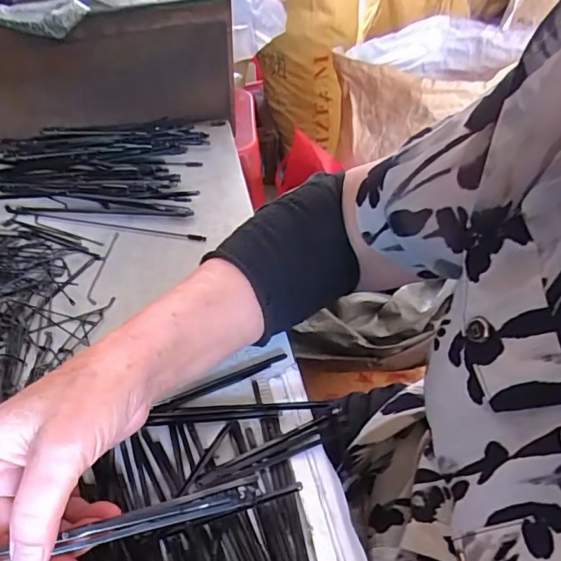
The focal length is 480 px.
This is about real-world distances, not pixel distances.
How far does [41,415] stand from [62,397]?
12 mm

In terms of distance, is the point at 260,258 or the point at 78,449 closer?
the point at 78,449

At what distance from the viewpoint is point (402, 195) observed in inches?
11.87

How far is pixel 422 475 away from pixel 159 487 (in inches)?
7.28

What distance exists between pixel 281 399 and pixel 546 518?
14.7cm

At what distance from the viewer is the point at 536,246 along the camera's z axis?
0.809 feet

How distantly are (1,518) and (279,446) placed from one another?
0.502 feet

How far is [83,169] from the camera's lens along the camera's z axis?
478 millimetres

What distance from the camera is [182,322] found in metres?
0.253

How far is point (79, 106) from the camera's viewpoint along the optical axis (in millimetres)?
518

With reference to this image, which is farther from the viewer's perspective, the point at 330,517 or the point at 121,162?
the point at 121,162

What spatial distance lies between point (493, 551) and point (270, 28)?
601 millimetres

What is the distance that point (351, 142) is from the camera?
4.179ft

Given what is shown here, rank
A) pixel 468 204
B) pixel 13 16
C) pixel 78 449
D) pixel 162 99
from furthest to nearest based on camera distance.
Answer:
1. pixel 162 99
2. pixel 13 16
3. pixel 468 204
4. pixel 78 449

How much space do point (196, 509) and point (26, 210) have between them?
34.7cm

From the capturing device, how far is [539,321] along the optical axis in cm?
23.6

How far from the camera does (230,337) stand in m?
0.284

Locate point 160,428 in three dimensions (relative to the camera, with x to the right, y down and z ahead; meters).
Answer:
(-0.075, 0.093, 0.279)

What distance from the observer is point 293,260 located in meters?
0.308

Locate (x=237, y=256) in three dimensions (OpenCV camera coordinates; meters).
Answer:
(-0.029, -0.012, 0.299)

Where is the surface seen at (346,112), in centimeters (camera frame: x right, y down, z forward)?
(14.3, -39.3, 126.7)

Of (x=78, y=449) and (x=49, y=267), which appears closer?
(x=78, y=449)

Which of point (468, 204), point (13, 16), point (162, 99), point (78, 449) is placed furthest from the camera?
point (162, 99)
